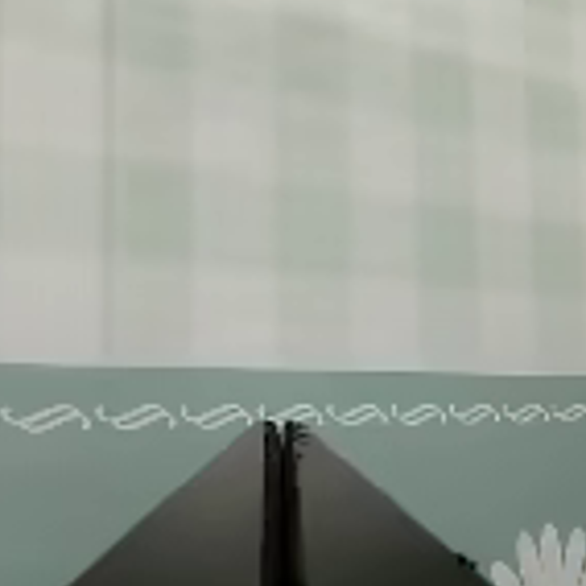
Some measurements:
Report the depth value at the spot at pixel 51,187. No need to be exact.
36 centimetres

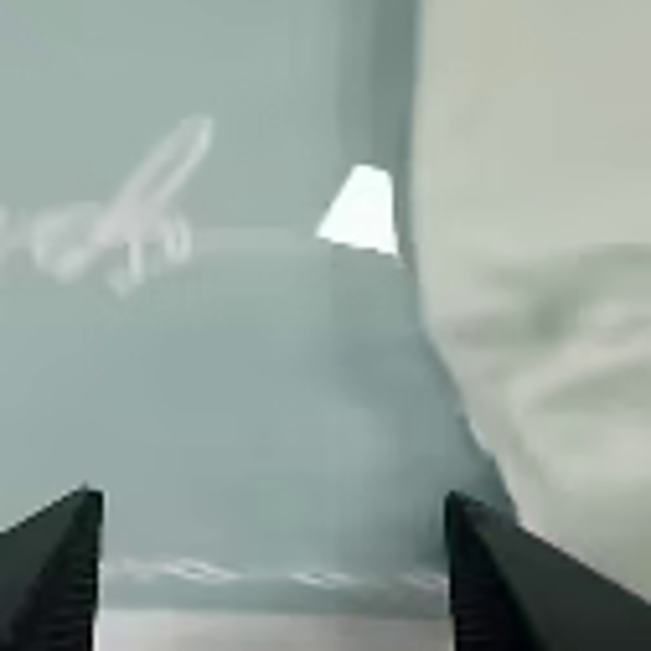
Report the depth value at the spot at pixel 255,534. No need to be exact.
33 centimetres

